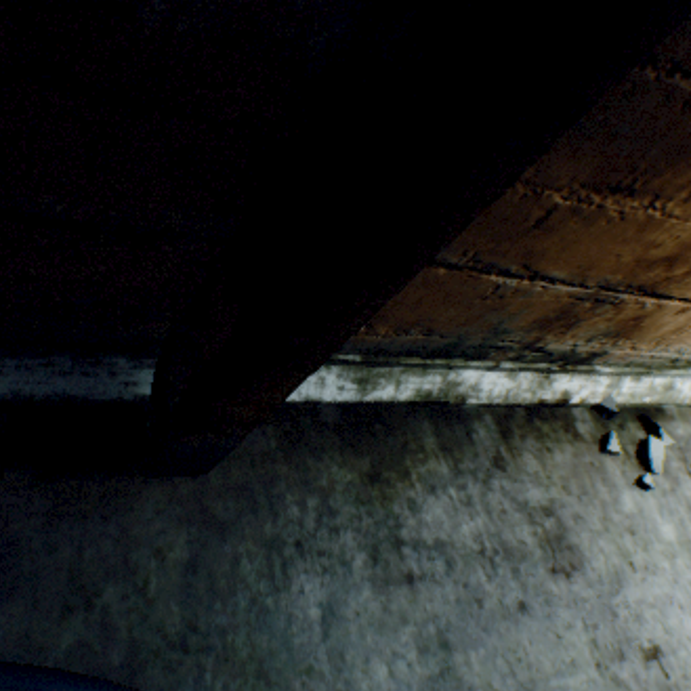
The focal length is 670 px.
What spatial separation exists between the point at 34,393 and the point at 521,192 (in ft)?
4.16

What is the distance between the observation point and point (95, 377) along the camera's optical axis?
1.68 metres

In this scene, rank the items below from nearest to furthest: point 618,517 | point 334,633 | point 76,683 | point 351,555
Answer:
point 76,683
point 334,633
point 351,555
point 618,517

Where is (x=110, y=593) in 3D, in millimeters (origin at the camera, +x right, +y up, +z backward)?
(-561, -589, -1508)

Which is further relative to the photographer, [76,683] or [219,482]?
[219,482]

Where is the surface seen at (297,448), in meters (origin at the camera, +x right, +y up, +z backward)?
(-0.16, -0.32, -2.03)

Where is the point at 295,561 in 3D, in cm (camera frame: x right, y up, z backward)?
(-15, -60, -183)

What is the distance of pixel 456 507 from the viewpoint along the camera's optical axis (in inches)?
89.4

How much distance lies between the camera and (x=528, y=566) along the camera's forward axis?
231 centimetres

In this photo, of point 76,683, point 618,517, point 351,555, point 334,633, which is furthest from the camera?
point 618,517

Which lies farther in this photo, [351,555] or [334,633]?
[351,555]

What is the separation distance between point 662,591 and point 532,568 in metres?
0.62

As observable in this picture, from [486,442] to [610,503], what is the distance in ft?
1.91

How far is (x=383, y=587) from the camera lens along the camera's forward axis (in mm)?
1950

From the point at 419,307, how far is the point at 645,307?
914mm

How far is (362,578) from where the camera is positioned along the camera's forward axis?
1.92m

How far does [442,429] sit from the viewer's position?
7.97 feet

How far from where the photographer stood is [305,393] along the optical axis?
2092mm

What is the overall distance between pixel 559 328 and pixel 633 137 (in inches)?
36.6

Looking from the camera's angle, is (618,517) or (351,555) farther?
(618,517)

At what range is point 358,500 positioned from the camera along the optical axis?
206 centimetres

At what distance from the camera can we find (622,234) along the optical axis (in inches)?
76.3

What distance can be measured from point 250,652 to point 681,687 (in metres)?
1.57
